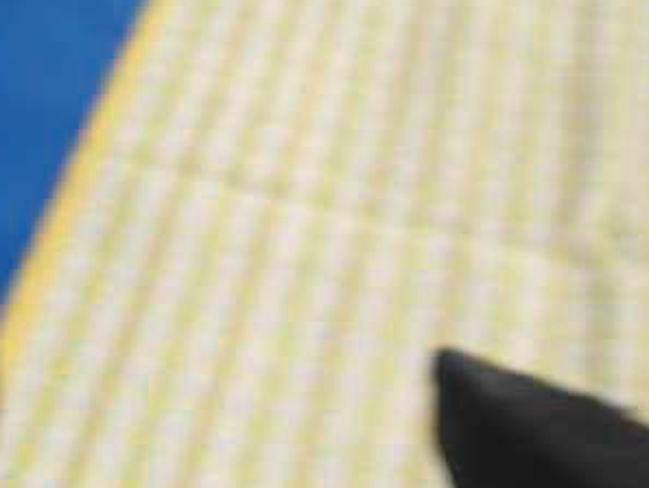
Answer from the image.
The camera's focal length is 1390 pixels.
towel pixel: x=438, y=143
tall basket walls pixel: Not visible
